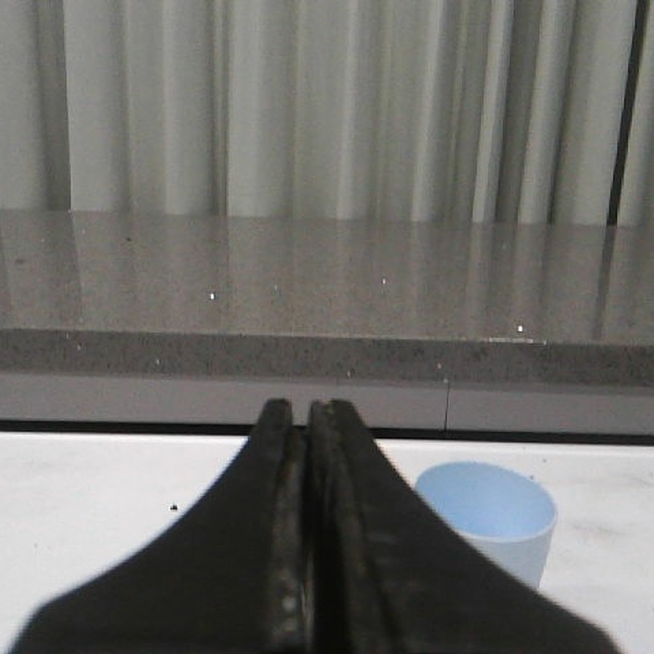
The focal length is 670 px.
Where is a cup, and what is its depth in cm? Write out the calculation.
Location: (503, 514)
Opposite edges: (435, 467), (549, 545)
Size in the image = sqrt((549 - 435)**2 + (545 - 467)**2) = 138 px
Actual size ~ 7.6 cm
Distance from the camera = focal length * actual size / size in the image = 670 * 7.6 / 138 = 36.9 cm
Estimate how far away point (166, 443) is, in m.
0.584
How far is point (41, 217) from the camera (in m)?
1.098
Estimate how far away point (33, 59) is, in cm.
109.2
